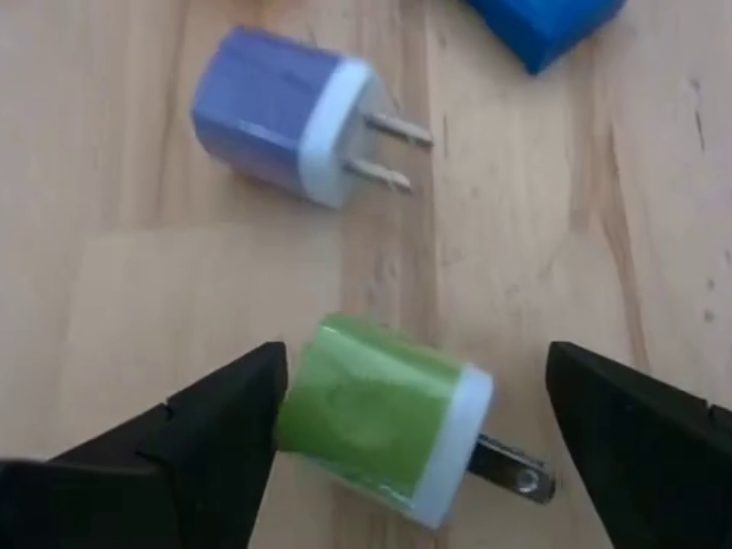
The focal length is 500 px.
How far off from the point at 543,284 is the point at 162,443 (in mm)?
89

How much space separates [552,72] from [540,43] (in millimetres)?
13

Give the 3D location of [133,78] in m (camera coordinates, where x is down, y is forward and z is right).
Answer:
(-0.056, 0.140, -0.066)

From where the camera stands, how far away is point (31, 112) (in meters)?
0.14

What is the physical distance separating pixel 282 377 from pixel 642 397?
0.217ft

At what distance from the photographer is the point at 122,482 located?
4.8 centimetres

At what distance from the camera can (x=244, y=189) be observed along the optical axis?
0.13 meters

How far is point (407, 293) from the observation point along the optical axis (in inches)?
4.64

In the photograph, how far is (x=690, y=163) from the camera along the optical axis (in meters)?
0.12

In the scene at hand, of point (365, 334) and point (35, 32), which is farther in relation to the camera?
point (35, 32)

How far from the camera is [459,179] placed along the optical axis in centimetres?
12.5

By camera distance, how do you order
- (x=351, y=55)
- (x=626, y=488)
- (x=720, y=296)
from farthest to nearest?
(x=351, y=55), (x=720, y=296), (x=626, y=488)

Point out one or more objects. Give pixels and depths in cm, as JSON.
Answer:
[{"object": "green plug", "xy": [389, 415], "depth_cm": 8.2}]

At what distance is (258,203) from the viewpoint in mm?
127

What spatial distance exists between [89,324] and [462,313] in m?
0.09

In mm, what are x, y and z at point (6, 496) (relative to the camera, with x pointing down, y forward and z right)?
(16, 35, -25)

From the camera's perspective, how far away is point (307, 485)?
0.11 m
